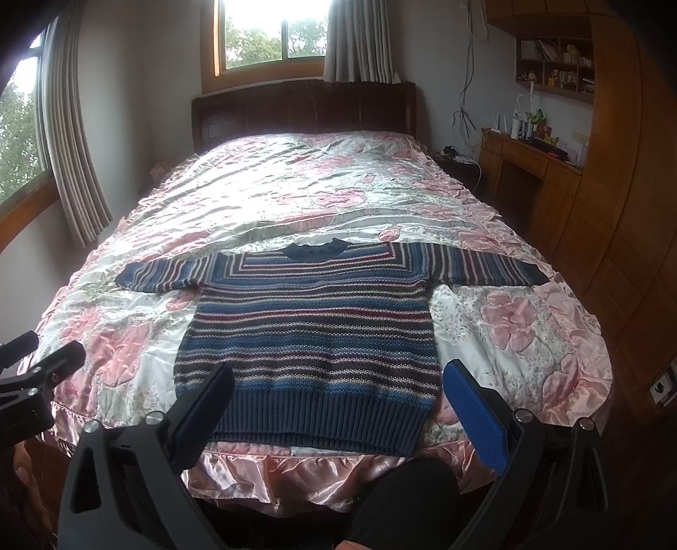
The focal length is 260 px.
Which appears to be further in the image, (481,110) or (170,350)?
(481,110)

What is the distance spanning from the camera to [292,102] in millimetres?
1579

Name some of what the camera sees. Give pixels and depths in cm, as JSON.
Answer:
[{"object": "floral bedspread", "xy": [529, 330], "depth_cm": 44.9}, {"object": "dark wooden headboard", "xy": [305, 110], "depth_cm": 162.4}]

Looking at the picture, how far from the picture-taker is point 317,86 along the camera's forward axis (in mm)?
1524

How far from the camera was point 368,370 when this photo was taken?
41.5cm

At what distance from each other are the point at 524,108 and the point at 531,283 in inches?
92.19

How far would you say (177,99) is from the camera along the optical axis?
142.9 cm

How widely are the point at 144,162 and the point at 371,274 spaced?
2.238 metres

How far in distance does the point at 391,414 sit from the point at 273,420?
0.183 meters

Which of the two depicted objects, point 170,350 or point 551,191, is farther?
point 551,191

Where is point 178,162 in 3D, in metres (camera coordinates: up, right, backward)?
(1.103, -1.391, -1.755)

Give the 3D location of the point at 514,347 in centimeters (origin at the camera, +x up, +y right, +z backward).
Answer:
(-11.8, 35.2, -42.5)

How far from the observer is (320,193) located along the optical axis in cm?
105.5

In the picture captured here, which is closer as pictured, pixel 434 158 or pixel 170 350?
pixel 170 350

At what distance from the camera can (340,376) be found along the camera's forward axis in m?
0.418

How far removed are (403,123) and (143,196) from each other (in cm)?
214.6

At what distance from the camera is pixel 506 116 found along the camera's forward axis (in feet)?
5.483

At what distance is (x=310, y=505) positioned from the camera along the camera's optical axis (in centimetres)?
32.8
